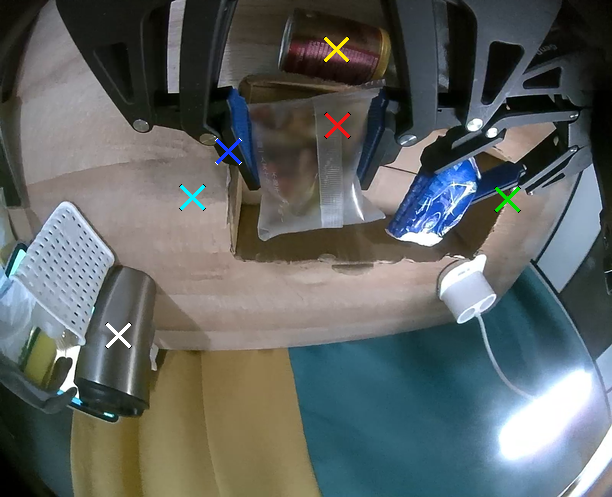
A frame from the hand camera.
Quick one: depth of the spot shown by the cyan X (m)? 0.195
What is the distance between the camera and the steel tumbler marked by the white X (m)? 0.162
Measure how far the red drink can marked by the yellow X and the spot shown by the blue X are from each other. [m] 0.087
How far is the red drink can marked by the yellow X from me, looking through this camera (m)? 0.097
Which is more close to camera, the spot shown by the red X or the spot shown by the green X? spot shown by the red X
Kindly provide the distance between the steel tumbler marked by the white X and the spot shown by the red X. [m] 0.252
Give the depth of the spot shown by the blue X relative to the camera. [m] 0.087
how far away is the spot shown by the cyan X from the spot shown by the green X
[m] 0.309
